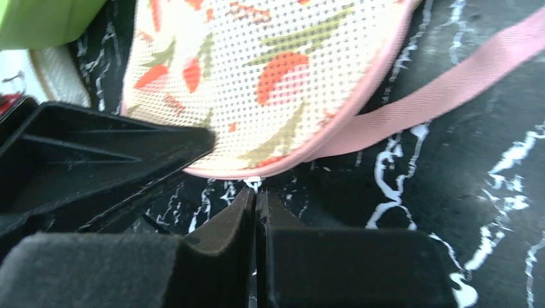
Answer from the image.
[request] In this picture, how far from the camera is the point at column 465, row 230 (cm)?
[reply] 14.1 centimetres
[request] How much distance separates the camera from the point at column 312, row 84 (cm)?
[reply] 11.6 centimetres
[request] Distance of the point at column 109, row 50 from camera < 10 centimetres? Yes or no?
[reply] No
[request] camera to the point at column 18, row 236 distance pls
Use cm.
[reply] 9.2 centimetres
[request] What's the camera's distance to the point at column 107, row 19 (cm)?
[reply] 26.8 centimetres
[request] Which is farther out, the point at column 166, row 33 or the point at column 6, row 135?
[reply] The point at column 166, row 33
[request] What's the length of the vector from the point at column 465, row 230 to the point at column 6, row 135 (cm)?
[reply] 21.6 centimetres
